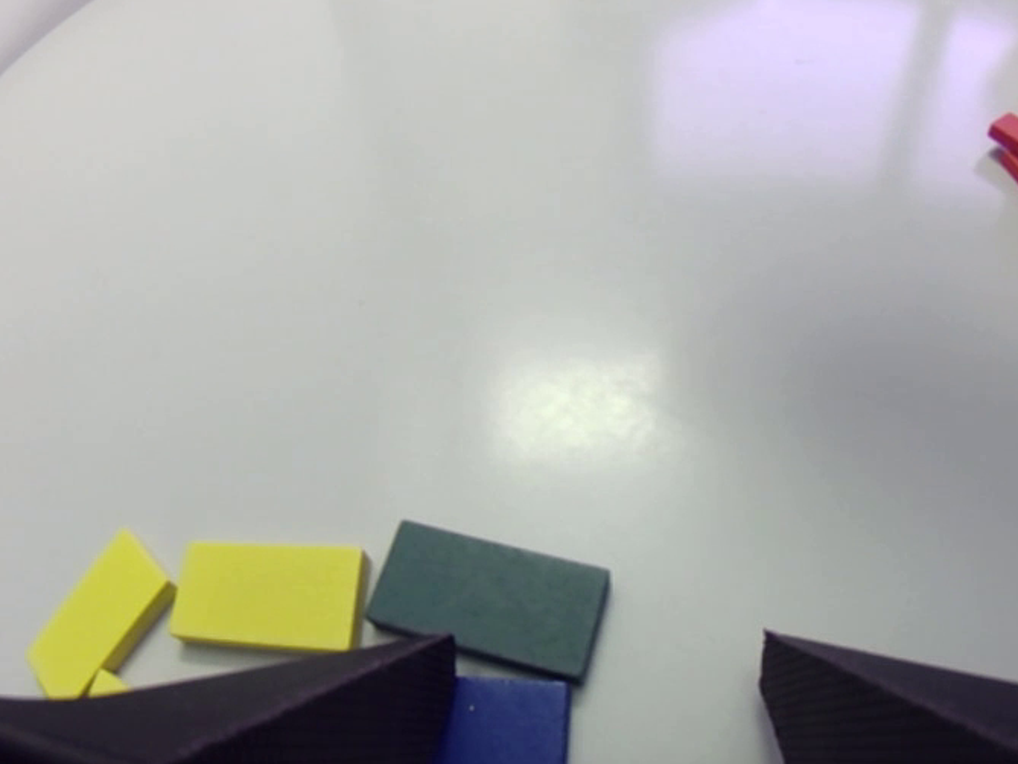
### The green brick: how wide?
about 0.02 meters

